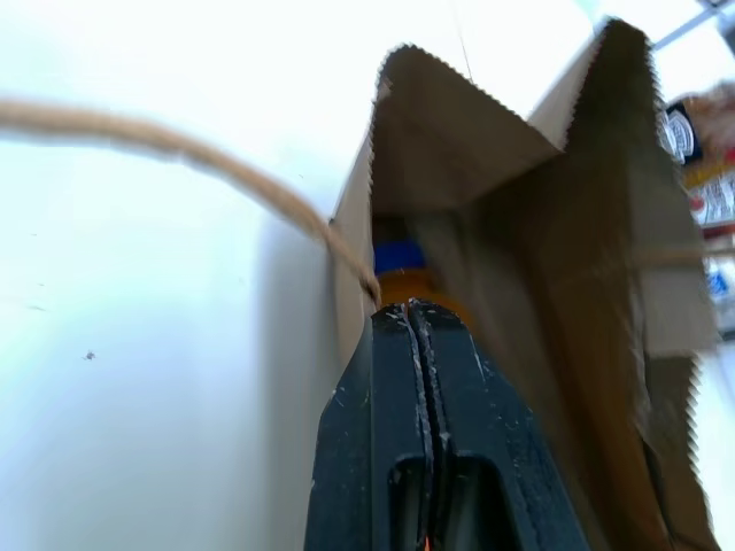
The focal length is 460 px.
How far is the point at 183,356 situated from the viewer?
0.149 metres

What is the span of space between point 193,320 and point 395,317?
0.101m

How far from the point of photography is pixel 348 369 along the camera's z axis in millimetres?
71

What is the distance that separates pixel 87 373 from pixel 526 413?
0.410 ft

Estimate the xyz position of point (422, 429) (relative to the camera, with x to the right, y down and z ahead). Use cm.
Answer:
(0.8, 2.0, 5.8)

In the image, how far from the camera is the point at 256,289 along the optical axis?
17.3 centimetres

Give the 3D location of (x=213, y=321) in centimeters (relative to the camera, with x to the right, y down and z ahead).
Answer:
(-5.2, 1.7, 15.9)

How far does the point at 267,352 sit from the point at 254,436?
0.030 meters

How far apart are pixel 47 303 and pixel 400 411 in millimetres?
122

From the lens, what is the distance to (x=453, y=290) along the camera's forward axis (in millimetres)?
199

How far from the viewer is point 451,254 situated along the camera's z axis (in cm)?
20.5

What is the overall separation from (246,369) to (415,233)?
9.0cm

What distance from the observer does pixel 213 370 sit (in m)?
0.153

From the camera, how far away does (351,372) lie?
70mm

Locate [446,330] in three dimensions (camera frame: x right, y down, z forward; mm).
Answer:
(14, 9, 74)

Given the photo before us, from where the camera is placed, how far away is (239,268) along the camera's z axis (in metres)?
0.172

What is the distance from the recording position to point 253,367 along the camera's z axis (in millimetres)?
162
